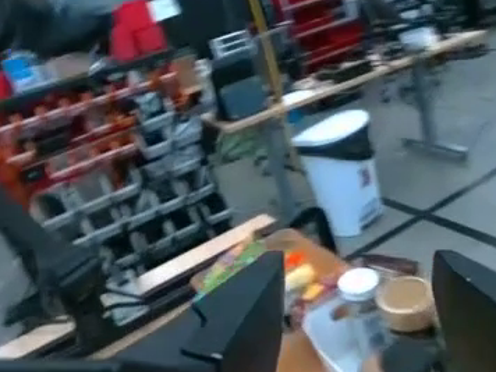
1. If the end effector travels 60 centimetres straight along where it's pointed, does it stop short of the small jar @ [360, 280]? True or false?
False
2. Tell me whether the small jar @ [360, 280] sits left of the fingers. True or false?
False
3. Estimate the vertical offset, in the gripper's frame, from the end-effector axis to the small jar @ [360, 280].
Down by 21.8 centimetres
